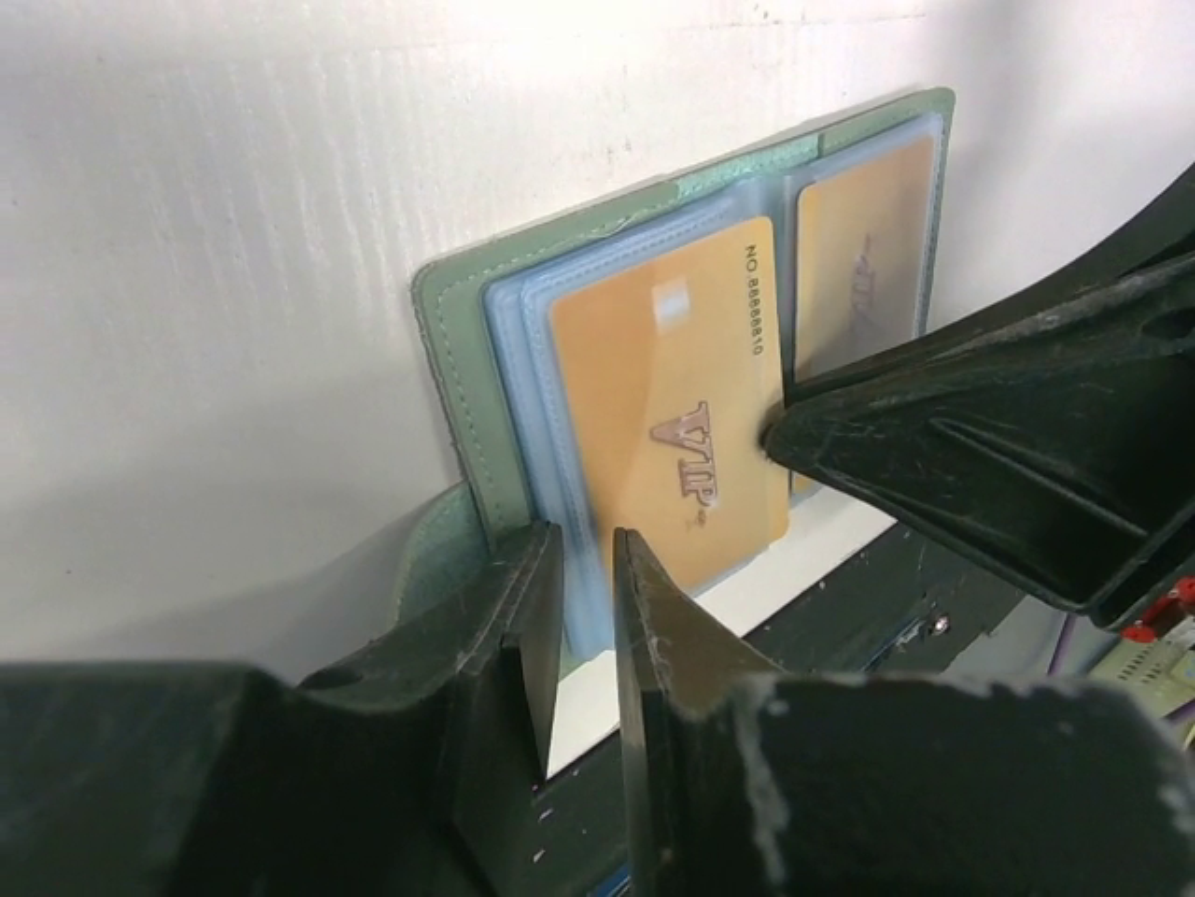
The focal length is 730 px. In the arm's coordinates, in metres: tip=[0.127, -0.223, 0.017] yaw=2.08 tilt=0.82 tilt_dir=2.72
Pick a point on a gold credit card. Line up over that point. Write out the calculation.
Gold credit card: pixel (669, 344)
Going straight down, the gripper lands at: (571, 527)
Error right in the image ≈ 0.026 m
Error up in the image ≈ 0.035 m
Image right, in the arm's axes = (cos(yaw), sin(yaw)) = (cos(2.08), sin(2.08)) = (-0.487, 0.873)
Image up, in the arm's axes = (-sin(yaw), cos(yaw)) = (-0.873, -0.487)
Move = error right × image right + error up × image up = 0.026 × (-0.487, 0.873) + 0.035 × (-0.873, -0.487) = (-0.043, 0.006) m
New position = tip + move = (0.127, -0.223) + (-0.043, 0.006) = (0.084, -0.217) m
Length of the move = √((-0.043)² + 0.006²) = 0.043 m
Lined up before moving (within 0.02 m)? 0.043 ≥ 0.02, so no
